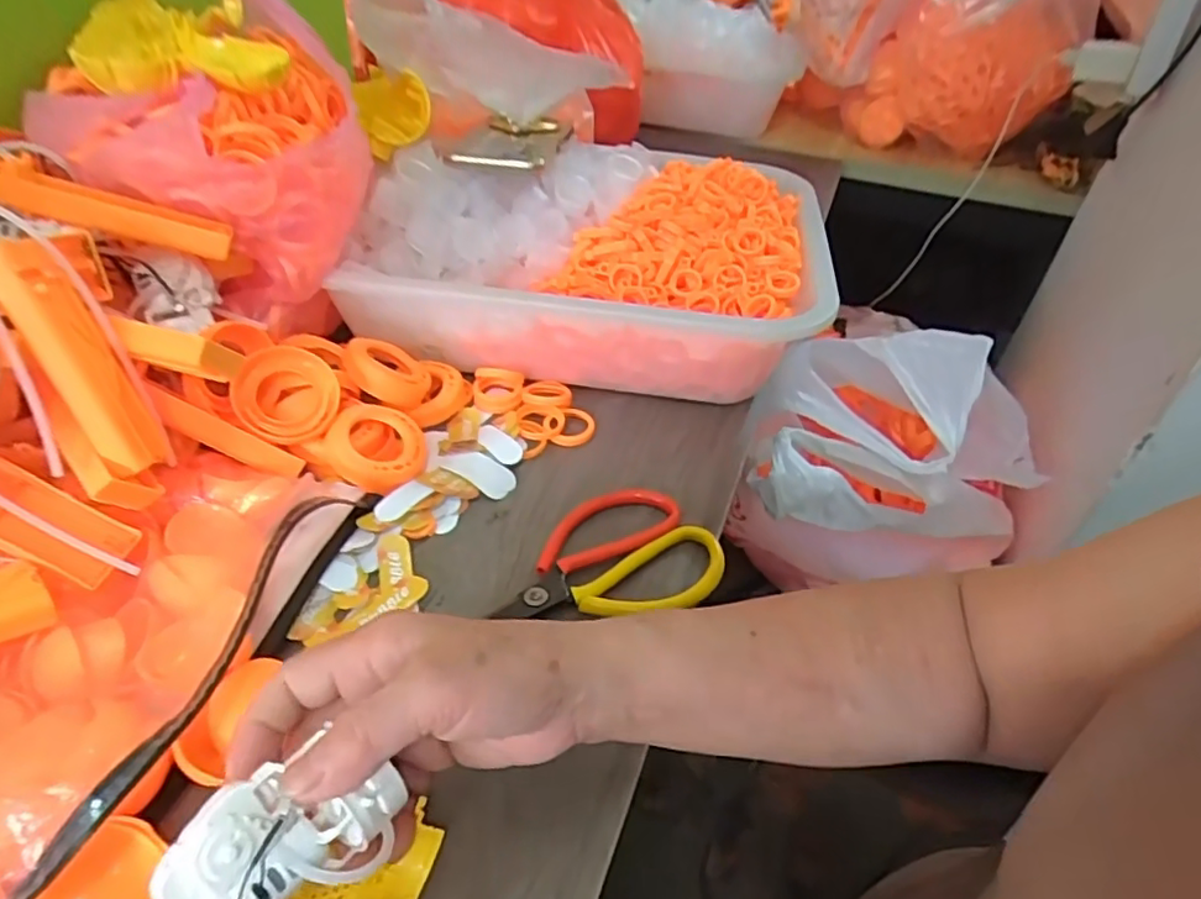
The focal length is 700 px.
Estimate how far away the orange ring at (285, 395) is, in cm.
41.7
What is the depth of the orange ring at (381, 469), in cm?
43.0
